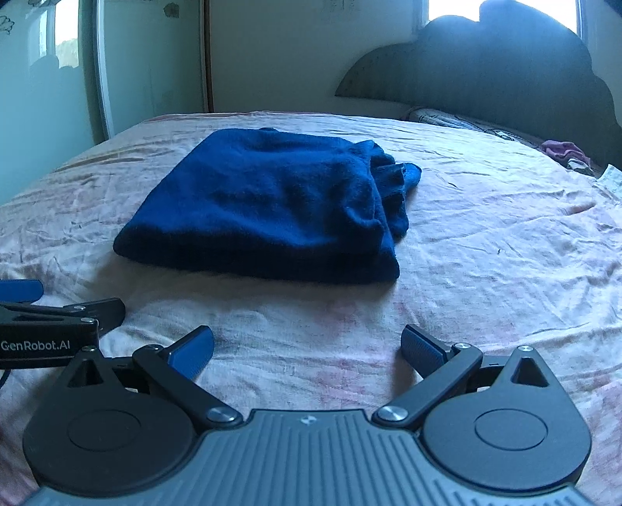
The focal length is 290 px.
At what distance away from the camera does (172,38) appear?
0.96 m

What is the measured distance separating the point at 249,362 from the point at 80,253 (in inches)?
7.59

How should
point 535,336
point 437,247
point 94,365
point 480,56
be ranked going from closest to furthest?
point 94,365 → point 535,336 → point 437,247 → point 480,56

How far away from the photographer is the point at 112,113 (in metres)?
0.80

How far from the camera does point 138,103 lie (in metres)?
0.93

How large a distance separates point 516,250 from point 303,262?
7.38 inches

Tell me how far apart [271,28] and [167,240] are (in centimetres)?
154.6

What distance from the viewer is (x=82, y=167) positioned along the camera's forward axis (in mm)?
397

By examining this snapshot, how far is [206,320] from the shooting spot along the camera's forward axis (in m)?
0.15

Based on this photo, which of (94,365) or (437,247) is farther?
(437,247)

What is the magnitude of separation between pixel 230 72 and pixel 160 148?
4.100 feet

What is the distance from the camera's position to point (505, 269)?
18.5 centimetres

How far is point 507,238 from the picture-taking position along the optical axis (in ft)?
0.73

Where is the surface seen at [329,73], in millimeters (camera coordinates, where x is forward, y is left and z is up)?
(1259, -102, 951)

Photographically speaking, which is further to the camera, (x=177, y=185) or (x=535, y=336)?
(x=177, y=185)

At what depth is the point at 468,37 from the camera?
3.115ft

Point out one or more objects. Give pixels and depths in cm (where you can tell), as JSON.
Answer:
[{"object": "small purple cloth", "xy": [564, 150]}, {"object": "garment", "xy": [268, 202], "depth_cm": 20.8}, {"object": "dark scalloped headboard", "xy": [486, 74], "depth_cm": 103.7}]

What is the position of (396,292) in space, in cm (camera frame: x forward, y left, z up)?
(17.1, -5.3, -1.9)
